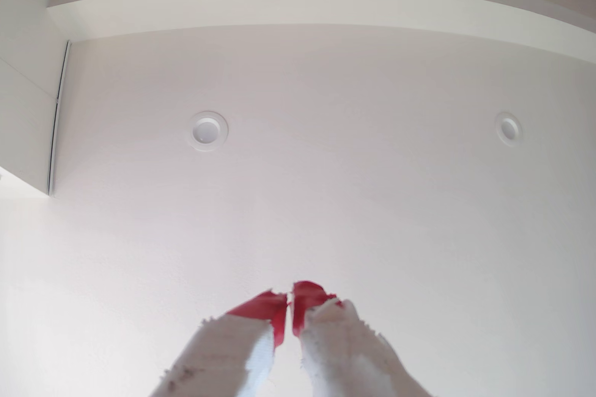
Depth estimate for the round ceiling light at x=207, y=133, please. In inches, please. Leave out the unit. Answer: 21.5
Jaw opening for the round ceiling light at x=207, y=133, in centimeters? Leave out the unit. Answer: 4.5
